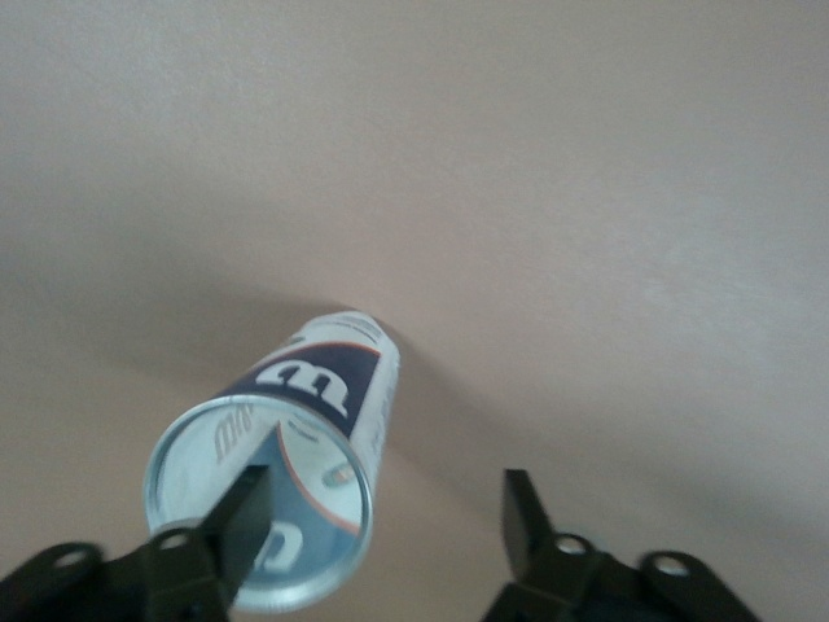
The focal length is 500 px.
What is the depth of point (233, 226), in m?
0.352
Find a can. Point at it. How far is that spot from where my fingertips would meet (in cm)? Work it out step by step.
Where the fingertips would meet: pixel (387, 506), depth ≈ 16.4 cm
Can: pixel (306, 414), depth ≈ 17.0 cm
Forward = object depth - fingertip depth = 17.0 - 16.4 = 0.6 cm
Right of the fingertips ≈ -2.8 cm
Down from the fingertips ≈ -2.9 cm
Total distance = √(forward² + right² + down²) = √(0.6² + (-2.8)² + (-2.9)²) = 4.1 cm
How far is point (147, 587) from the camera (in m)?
0.097
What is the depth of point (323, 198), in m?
0.348
